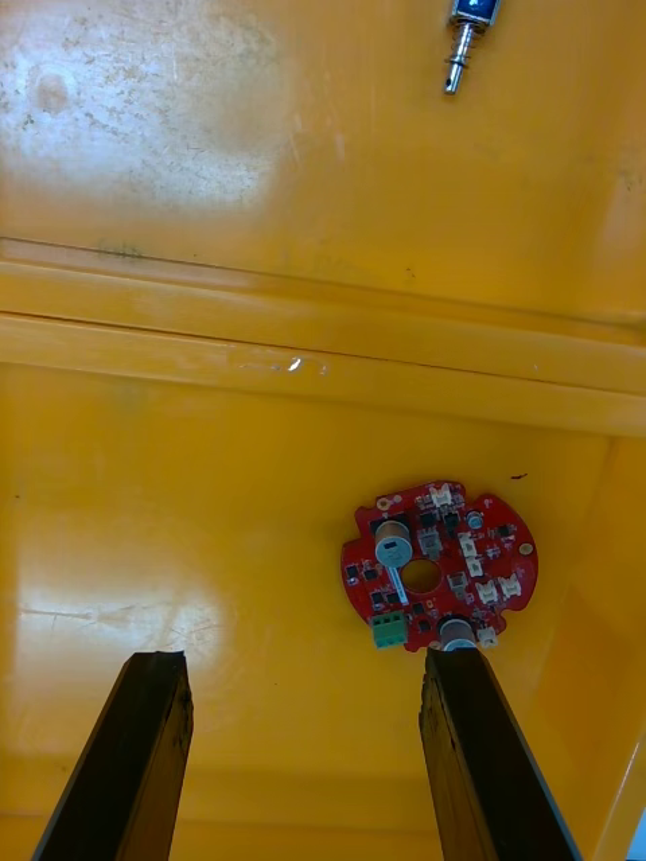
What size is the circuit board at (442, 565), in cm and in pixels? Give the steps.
Actual span ~ 9.2 cm
Endpoints: (341, 571), (538, 560)
Span in pixels = sqrt((538 - 341)**2 + (571 - 560)**2) = 197 px
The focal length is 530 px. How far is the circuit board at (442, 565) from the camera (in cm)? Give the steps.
Distance from the camera = focal length * actual span / span in pixels = 530 * 9.2 / 197 = 24.8 cm
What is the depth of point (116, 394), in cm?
22.9
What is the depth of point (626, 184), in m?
0.216
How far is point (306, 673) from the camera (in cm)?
27.5
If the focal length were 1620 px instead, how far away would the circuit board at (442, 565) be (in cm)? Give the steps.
Distance from the camera = focal length * actual span / span in pixels = 1620 * 9.2 / 197 = 75.7 cm
